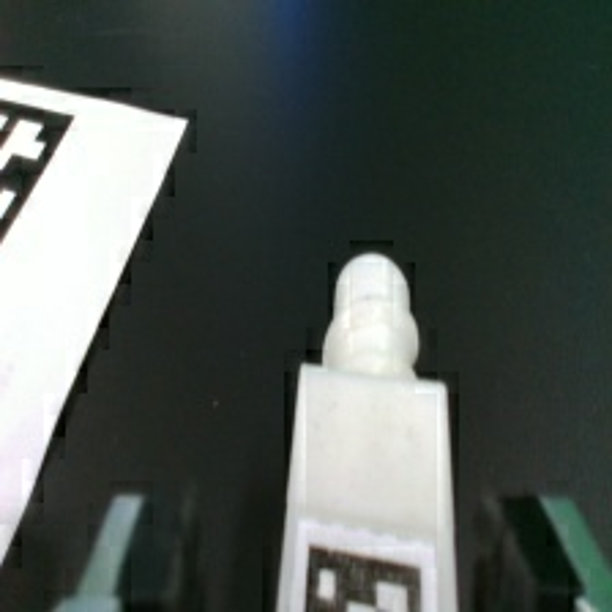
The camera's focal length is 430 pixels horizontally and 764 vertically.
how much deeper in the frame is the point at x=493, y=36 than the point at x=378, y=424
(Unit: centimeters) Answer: roughly 11.5cm
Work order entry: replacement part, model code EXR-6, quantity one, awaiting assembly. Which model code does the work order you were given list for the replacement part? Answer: EXR-6
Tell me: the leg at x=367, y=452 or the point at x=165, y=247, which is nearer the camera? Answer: the leg at x=367, y=452
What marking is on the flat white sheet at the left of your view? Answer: A black-and-white square-patterned marker
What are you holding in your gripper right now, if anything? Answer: Nothing
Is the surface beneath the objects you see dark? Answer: Yes, the surface is dark.
